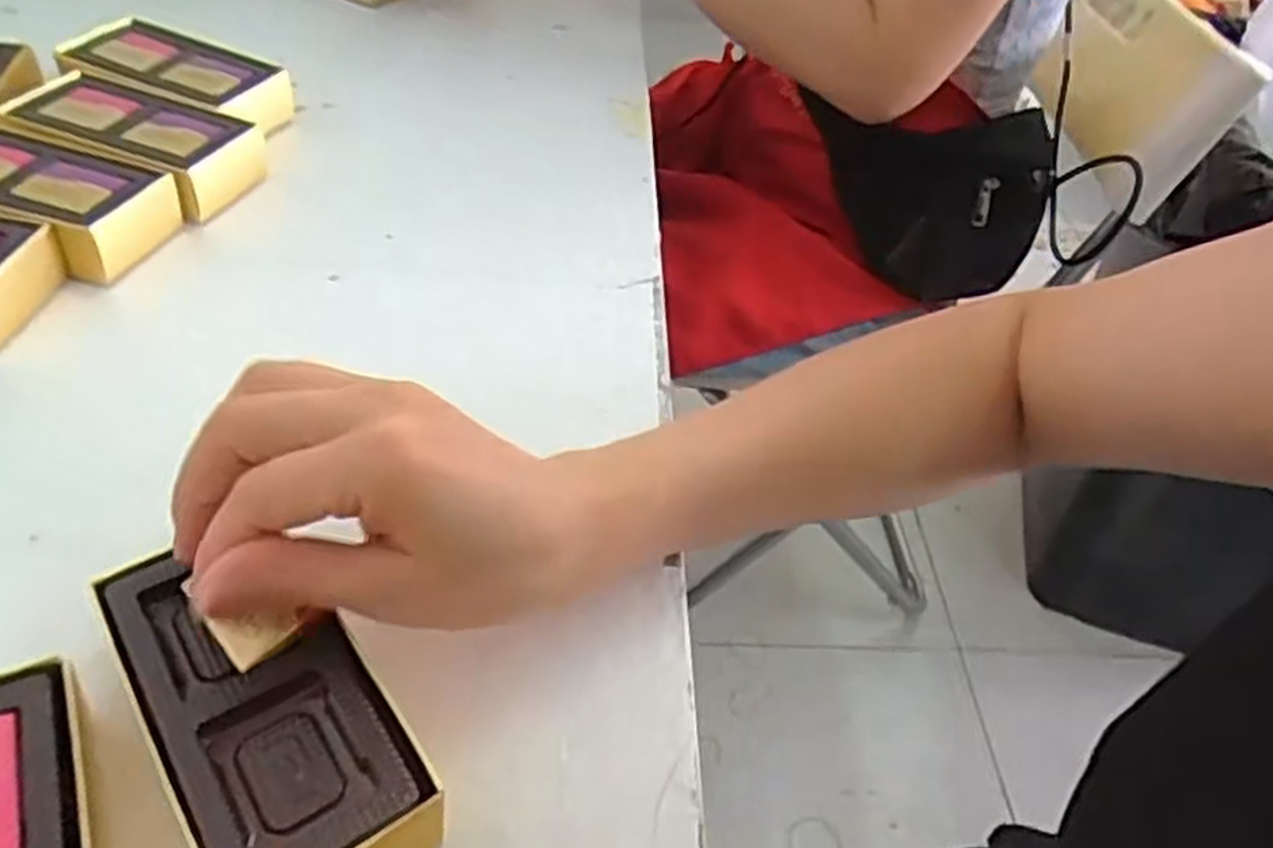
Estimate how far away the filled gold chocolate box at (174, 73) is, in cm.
54.2
